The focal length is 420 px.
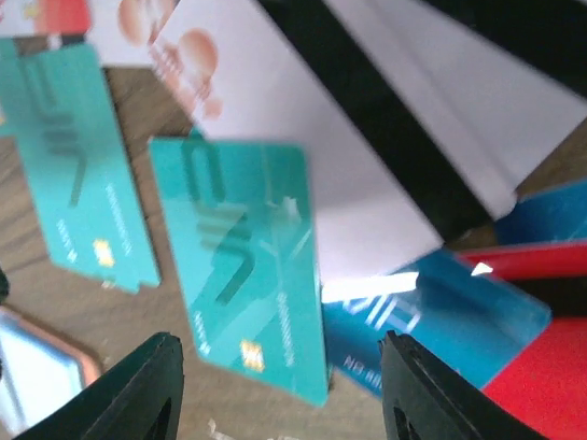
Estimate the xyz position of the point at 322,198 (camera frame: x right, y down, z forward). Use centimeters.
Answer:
(0.7, -0.5, 10.6)

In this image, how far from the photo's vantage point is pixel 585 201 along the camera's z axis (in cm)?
8.2

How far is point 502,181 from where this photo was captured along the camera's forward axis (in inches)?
3.41

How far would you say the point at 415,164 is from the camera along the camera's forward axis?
0.305ft

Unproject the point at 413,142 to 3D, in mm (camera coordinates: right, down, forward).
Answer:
(26, -17, 91)

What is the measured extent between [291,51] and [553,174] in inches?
2.38

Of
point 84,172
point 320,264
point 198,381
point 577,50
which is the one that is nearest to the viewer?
point 577,50

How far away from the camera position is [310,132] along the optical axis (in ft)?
0.331

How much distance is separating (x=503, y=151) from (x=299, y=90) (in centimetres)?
4.6

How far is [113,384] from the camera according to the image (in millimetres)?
68

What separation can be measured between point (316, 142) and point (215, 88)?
0.101ft

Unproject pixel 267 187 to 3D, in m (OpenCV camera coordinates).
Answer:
(-0.007, -0.009, 0.113)

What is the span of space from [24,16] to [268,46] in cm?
9.2

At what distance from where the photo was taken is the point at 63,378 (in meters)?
0.214

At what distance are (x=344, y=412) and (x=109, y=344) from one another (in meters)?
0.115

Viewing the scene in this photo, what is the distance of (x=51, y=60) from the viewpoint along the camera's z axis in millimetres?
133

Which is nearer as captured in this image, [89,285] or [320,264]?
[320,264]

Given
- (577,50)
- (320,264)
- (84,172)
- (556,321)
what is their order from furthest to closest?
(84,172), (320,264), (556,321), (577,50)

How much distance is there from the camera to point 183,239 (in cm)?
13.8

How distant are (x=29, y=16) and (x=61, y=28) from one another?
0.016 m

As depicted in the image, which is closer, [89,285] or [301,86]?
[301,86]

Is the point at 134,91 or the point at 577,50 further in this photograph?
the point at 134,91

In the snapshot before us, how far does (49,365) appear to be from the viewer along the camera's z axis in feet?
0.709
